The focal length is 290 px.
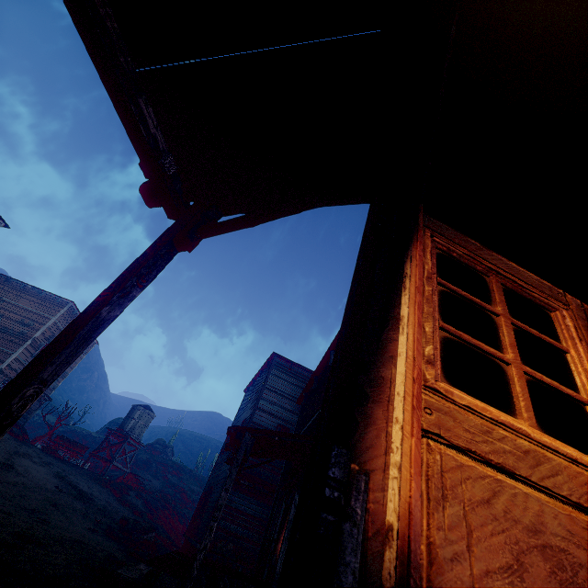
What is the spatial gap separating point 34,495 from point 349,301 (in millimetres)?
20369

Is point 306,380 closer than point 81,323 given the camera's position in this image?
No

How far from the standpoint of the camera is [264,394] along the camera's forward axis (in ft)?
58.6

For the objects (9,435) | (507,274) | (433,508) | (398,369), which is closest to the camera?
(433,508)

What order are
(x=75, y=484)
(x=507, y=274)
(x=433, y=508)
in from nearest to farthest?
(x=433, y=508) → (x=507, y=274) → (x=75, y=484)

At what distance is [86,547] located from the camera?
29.6ft

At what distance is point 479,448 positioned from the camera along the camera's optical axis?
1004 mm

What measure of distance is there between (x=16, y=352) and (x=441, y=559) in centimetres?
3435

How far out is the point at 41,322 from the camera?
27.1 m

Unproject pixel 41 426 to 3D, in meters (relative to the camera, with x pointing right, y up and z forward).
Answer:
(-38.44, -20.24, 44.81)

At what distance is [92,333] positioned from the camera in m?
1.89

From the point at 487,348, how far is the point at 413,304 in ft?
1.50

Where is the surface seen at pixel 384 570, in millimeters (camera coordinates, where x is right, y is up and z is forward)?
(217, -661, 704)

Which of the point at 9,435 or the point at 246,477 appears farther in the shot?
the point at 9,435

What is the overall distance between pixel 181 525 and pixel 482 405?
36.7m

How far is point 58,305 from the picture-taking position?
28.4 meters

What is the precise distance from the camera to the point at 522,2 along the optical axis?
7.46 feet

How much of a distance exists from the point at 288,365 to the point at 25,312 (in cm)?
2595

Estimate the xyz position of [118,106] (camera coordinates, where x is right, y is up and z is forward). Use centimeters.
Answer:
(-132, 141, 220)

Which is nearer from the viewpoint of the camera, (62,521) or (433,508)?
(433,508)

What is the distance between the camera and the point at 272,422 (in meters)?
17.2

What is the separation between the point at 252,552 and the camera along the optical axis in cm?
1355

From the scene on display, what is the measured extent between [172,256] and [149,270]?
0.27 m
